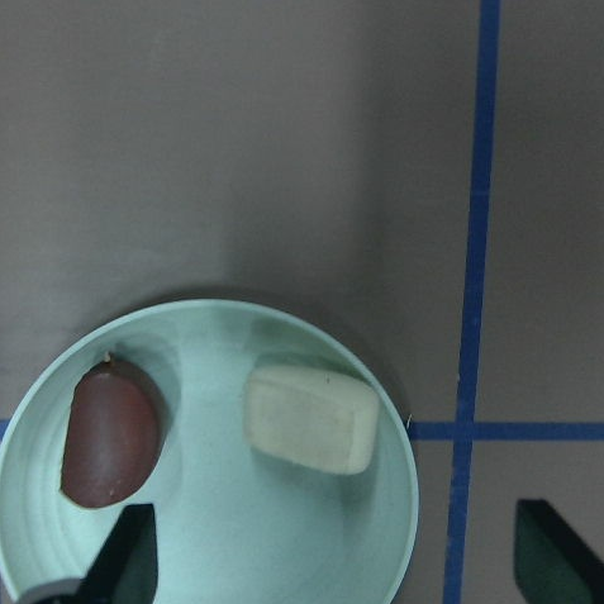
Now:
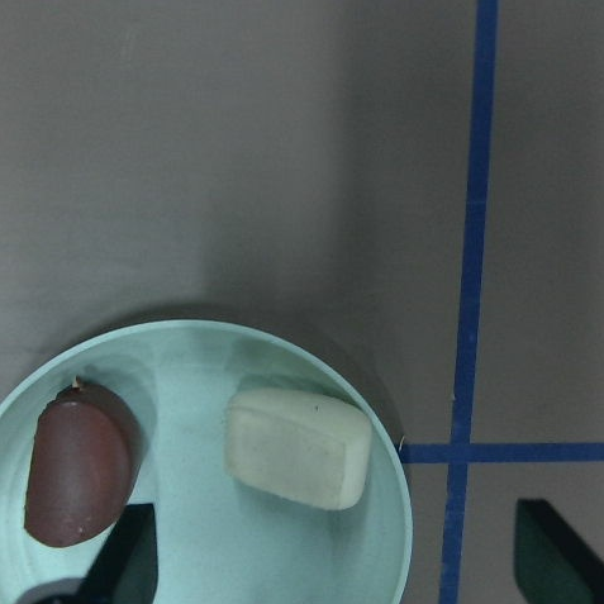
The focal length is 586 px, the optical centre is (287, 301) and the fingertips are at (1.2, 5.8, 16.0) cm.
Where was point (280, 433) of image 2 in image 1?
[294, 403]
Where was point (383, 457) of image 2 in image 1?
[390, 431]
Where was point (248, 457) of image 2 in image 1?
[264, 426]
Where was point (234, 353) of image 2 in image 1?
[253, 333]
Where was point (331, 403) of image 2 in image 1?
[342, 378]
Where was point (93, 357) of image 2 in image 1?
[123, 335]
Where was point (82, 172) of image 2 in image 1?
[115, 165]
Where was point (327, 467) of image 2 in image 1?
[337, 435]
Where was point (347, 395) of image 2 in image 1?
[357, 371]
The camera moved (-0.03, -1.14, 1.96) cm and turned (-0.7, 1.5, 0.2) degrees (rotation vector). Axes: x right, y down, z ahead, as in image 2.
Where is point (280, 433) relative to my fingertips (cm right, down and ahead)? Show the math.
Same point in image 1: (294, 403)
Lens distortion: small
Corrected for the turn = (294, 403) rotated by (0.7, -1.5, -0.2) degrees = (279, 396)
Parallax in y = 396 − 433 = -37 px
Pixels from centre = 396 − 301 = 95 px
Depth = (focal length × move down − pixels from centre × move ahead) / parallax = (586 × (-1.14) − 95 × 1.96) / (-37) = (-668.04 − 186.2) / (-37) = -854.24 / (-37) = 23.1 cm
Right of the camera = (x − centre x) × depth / focal length = (280 − 287) × 23.1 / 586 = -0.3 cm
Down from the camera = (y − centre y) × depth / focal length = (433 − 301) × 23.1 / 586 = 5.2 cm
From the fingertips = (right, down, depth) − fingertips = (-0.3, 5.2, 23.1) − (1.2, 5.8, 16.0) = (-1.5, -0.6, 7.1) cm
Would closing now pinch that exact spot? no
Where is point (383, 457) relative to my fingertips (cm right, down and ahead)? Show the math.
Same point in image 1: (390, 431)
Lens distortion: small
Corrected for the turn = (390, 431) rotated by (0.7, -1.5, -0.2) degrees = (374, 423)
Parallax in y = 423 − 457 = -34 px
Pixels from centre = 423 − 301 = 122 px
Depth = (focal length × move down − pixels from centre × move ahead) / parallax = (586 × (-1.14) − 122 × 1.96) / (-34) = (-668.04 − 239.12) / (-34) = -907.16 / (-34) = 26.7 cm
Right of the camera = (x − centre x) × depth / focal length = (383 − 287) × 26.7 / 586 = 4.4 cm
Down from the camera = (y − centre y) × depth / focal length = (457 − 301) × 26.7 / 586 = 7.1 cm
From the fingertips = (right, down, depth) − fingertips = (4.4, 7.1, 26.7) − (1.2, 5.8, 16.0) = (3.2, 1.3, 10.7) cm
Would closing now pinch that exact spot? no
